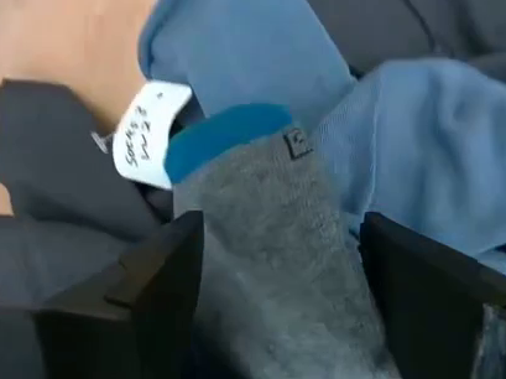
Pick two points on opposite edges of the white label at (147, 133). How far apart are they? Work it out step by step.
True span ~ 4.7 cm
Edge pixels: (136, 181), (161, 81)
Span in the image = sqrt((161 - 136)**2 + (181 - 81)**2) = 103 px
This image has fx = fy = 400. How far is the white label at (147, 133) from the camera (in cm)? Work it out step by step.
Depth = focal length * true span / span in the image = 400 * 4.7 / 103 = 18.3 cm
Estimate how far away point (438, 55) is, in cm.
18.4
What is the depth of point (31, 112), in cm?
21.6
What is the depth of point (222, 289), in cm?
10.7
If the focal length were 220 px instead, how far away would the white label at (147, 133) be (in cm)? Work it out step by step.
Depth = focal length * true span / span in the image = 220 * 4.7 / 103 = 10.0 cm
